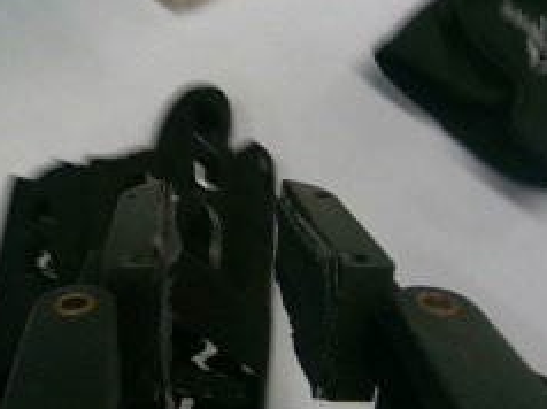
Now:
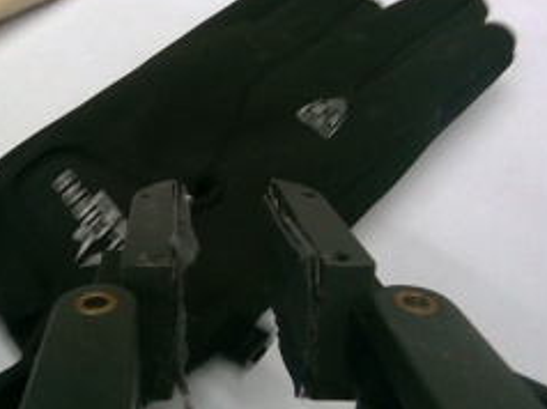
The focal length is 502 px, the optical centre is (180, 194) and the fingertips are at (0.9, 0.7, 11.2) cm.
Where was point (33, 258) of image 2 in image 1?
[487, 62]
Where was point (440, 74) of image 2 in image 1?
out of view
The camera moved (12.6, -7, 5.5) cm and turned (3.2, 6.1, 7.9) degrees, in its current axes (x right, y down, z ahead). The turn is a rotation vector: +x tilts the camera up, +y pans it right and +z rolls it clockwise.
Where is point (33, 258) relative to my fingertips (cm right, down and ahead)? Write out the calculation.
In image 1: (487, 62)
Lens distortion: small
Without the rotation = (487, 62) rotated by (-3.2, -6.1, -7.9) degrees = (397, 63)
Disparity in x = 397 − 33 = 364 px
Pixels from centre = 397 − 180 = 217 px
Depth = (focal length × move right − pixels from centre × move ahead) / disparity = (502 × 12.6 − 217 × 5.5) / 364 = (6325.2 − 1193.5) / 364 = 5131.7 / 364 = 14.1 cm
Right of the camera = (x − centre x) × depth / focal length = (33 − 180) × 14.1 / 502 = -4.1 cm
Down from the camera = (y − centre y) × depth / focal length = (258 − 194) × 14.1 / 502 = 1.8 cm
From the fingertips = (right, down, depth) − fingertips = (-4.1, 1.8, 14.1) − (0.9, 0.7, 11.2) = (-5.0, 1.1, 2.9) cm
Between the fingers? no
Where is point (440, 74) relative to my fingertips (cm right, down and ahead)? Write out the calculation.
In image 1: out of view, so can't triangulate
Estimated depth ≈ 16.7 cm
Right of the camera = (x − centre x) × depth / focal length = (440 − 180) × 16.7 / 502 = 8.6 cm
Down from the camera = (y − centre y) × depth / focal length = (74 − 194) × 16.7 / 502 = -4.0 cm
From the fingertips = (right, down, depth) − fingertips = (8.6, -4.0, 16.7) − (0.9, 0.7, 11.2) = (7.7, -4.7, 5.5) cm
Between the fingers? no
